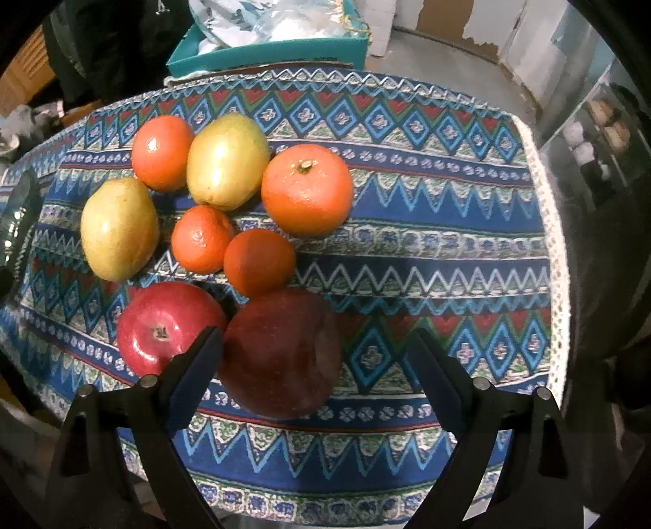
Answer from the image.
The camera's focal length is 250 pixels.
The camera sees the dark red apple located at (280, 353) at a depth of 0.105 m.
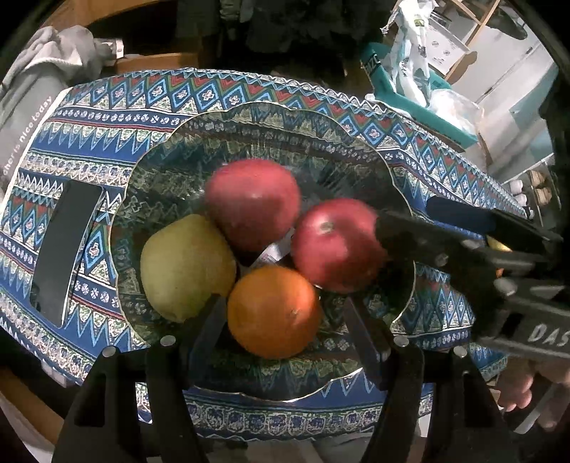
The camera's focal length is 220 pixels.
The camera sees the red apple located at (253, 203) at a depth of 0.135 m.
